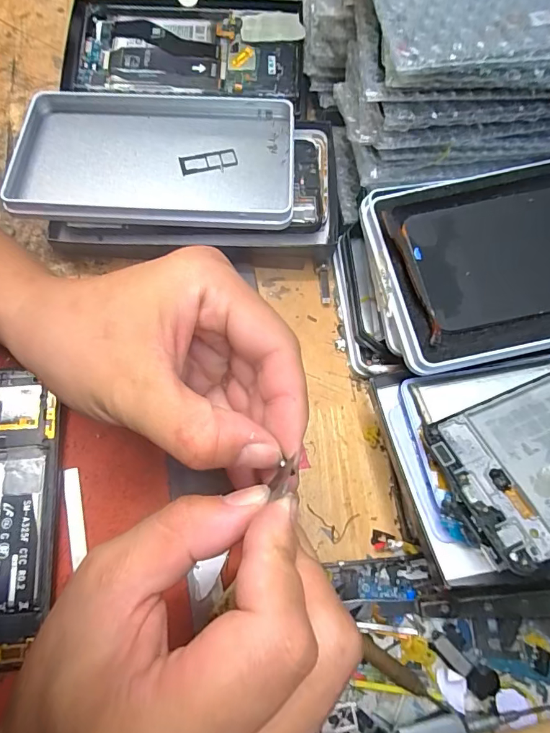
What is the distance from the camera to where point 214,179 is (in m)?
0.287

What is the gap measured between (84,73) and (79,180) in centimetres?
9.5

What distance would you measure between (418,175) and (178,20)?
21.4 cm

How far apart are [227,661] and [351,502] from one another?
0.560 ft

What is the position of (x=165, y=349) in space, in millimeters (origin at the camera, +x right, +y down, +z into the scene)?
(-43, -7, 161)

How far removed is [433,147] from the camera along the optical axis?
10.09 inches

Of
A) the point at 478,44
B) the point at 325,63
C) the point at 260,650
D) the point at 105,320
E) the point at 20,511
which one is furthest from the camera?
the point at 325,63

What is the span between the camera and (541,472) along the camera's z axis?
0.219 m

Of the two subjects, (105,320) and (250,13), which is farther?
(250,13)

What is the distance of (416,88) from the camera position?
0.730ft

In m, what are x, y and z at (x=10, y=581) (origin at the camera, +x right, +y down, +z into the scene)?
(-0.141, 0.112, 0.218)

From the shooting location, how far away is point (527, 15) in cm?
20.9

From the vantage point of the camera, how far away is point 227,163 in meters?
0.290

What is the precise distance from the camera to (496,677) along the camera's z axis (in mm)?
238

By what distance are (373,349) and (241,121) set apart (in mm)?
188

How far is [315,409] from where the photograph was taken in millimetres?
282

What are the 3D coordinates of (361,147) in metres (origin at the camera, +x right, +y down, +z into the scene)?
(0.050, -0.134, 0.264)

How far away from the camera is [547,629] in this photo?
0.801 feet

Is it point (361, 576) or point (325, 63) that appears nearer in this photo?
point (361, 576)

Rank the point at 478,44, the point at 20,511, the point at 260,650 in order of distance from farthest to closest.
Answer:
the point at 20,511, the point at 478,44, the point at 260,650

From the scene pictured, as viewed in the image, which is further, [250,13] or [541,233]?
[250,13]

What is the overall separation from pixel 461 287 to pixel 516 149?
0.095 m

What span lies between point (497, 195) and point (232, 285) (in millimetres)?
175
